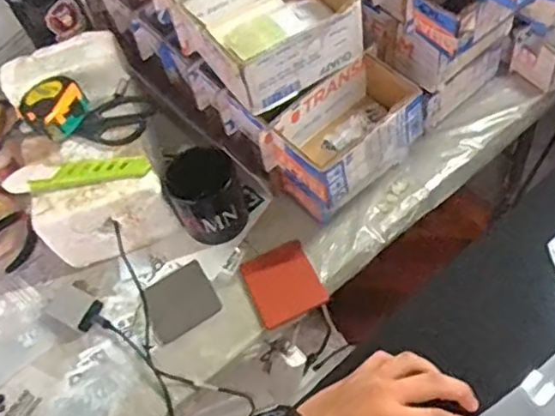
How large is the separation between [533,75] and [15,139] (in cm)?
68.3

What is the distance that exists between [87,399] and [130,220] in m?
0.200

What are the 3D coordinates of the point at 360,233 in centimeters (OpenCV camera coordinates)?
(10.4, 3.1, 76.7)

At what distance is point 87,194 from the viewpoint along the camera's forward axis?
72.8cm

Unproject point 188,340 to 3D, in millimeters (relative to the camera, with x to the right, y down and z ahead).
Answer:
(-99, 150, 734)

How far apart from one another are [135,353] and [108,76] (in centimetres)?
34.6

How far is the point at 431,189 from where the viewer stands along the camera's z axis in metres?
0.790

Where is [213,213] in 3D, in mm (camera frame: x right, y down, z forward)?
(-74, 5, 755)

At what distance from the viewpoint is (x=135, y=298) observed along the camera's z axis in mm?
772

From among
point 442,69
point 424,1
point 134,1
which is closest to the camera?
point 424,1

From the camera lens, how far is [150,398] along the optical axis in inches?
27.53

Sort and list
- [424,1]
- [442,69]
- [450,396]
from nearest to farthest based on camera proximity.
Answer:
1. [450,396]
2. [424,1]
3. [442,69]

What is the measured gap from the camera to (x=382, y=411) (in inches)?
18.29

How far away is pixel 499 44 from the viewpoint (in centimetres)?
80.6

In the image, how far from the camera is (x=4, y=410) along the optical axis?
0.728 m

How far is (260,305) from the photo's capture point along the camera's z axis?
730mm

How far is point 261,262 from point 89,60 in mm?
333

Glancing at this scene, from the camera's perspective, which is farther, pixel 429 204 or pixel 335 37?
pixel 429 204

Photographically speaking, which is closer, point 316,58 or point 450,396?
point 450,396

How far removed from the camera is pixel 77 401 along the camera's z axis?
71.3 cm

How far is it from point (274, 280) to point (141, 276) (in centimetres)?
16.9

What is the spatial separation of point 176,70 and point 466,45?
1.211 ft

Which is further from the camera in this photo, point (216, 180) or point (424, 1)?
point (216, 180)
